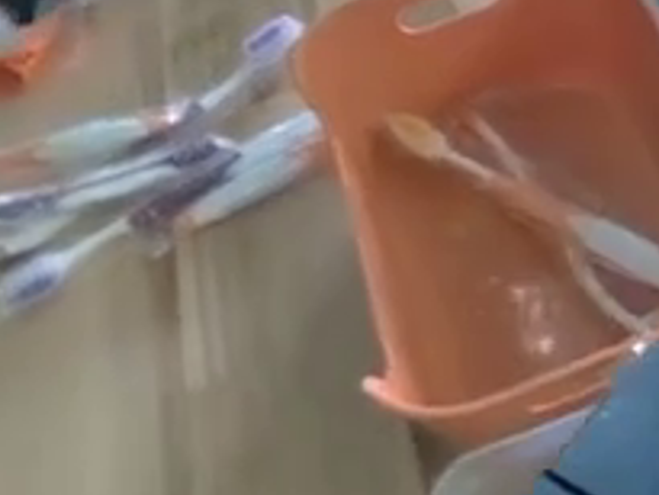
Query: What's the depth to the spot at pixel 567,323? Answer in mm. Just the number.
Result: 397
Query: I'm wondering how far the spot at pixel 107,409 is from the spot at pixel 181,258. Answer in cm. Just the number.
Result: 7.5
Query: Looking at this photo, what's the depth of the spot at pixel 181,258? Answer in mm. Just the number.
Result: 513
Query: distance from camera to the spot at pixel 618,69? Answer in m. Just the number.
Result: 0.449
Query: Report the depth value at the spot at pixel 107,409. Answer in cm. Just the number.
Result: 48.1
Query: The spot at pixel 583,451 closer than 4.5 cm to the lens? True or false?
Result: False
